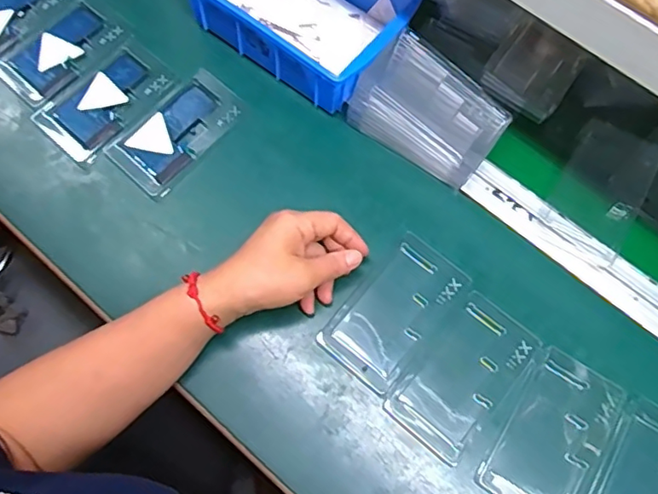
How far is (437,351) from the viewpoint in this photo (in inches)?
18.49

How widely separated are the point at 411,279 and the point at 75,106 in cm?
36.0

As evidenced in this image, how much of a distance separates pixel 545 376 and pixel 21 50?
0.579m

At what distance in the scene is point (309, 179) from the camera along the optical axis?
515 millimetres

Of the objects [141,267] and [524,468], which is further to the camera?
[141,267]

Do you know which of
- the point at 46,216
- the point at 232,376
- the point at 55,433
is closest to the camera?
the point at 55,433

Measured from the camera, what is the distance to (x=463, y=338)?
1.548ft

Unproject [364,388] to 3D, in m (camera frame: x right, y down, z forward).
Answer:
(0.029, 0.117, 0.461)

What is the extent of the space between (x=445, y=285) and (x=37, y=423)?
1.091 feet

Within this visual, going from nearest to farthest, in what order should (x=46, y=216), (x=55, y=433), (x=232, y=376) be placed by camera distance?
(x=55, y=433)
(x=232, y=376)
(x=46, y=216)

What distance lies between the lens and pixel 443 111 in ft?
1.657

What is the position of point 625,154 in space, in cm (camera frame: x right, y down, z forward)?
(28.3, -8.8, 53.5)

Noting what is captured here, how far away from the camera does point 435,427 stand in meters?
0.449

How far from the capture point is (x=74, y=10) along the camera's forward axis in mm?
575

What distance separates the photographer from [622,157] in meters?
0.534

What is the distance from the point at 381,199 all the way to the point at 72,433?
31.5cm

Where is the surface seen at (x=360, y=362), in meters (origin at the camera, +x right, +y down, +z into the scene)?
(0.027, 0.097, 0.468)

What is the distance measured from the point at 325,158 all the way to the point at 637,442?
354mm

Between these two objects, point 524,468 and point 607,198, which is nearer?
point 524,468

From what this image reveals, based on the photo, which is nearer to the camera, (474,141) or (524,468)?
(524,468)

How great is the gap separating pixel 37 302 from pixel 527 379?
3.506 ft

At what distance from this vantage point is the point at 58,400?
1.333 ft

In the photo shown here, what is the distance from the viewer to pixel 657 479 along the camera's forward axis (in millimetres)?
442
